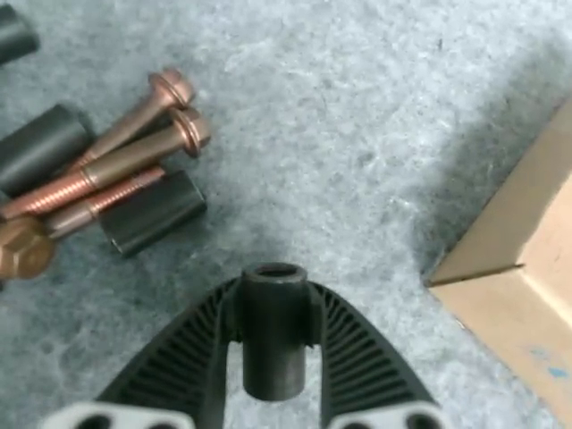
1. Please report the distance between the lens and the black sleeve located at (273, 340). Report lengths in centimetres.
roughly 11.0 centimetres
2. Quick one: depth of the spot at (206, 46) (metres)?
roughly 0.174 metres
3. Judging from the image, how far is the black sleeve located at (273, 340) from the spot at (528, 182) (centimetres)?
roughly 12.0 centimetres
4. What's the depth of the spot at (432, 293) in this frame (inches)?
roughly 6.4 inches
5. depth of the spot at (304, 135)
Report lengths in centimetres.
roughly 17.1 centimetres
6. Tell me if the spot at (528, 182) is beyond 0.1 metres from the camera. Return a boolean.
true
